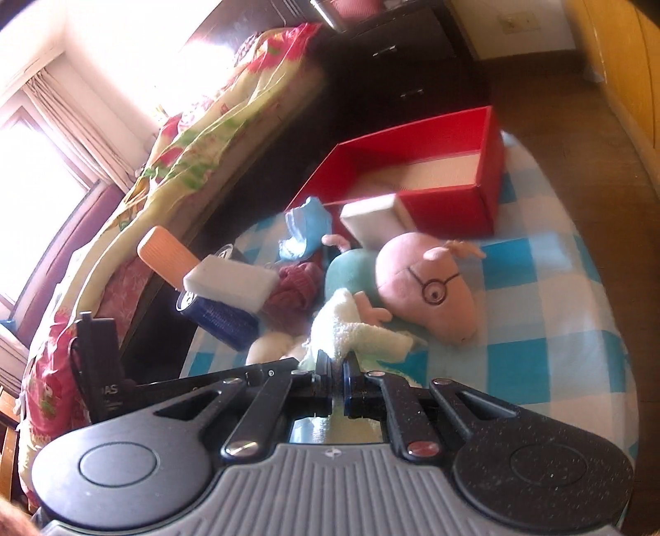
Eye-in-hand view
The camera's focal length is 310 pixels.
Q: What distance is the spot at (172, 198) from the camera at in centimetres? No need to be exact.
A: approx. 63 centimeters
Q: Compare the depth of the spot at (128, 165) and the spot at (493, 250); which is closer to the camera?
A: the spot at (493, 250)
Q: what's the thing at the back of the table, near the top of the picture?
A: an open red box
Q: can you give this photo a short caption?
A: a gripper reaches into a pile of odds and ends on a small checkered table beside a bed.
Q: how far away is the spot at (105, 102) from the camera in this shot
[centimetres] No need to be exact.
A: approx. 198 centimeters
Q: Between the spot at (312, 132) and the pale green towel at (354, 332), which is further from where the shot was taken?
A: the spot at (312, 132)
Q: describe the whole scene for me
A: a black and grey gripper is over a small table with a blue and white checkered cloth, where a pink plush pig with glasses, a can, some pale blocks, crumpled cloths and an open red box are gathered. a bed with colourful floral bedding and a bright window are on the left, and there's a wooden floor on the right.
